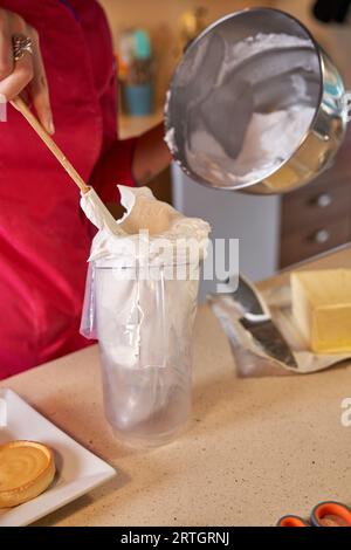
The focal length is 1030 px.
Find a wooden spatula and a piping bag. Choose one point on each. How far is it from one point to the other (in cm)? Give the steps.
Wooden spatula: at (49, 143), depth ≈ 89.7 cm
Piping bag: at (144, 309), depth ≈ 92.2 cm
Difference in the image plane ≈ 16.6 cm
Depth difference = 92.2 - 89.7 = 2.5 cm
Straight-line distance = √(difference in the image plane² + depth difference²) = √(16.6² + 2.5²) = 16.8 cm
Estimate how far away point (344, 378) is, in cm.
107.8
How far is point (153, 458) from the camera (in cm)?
94.9
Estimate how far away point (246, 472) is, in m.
0.92
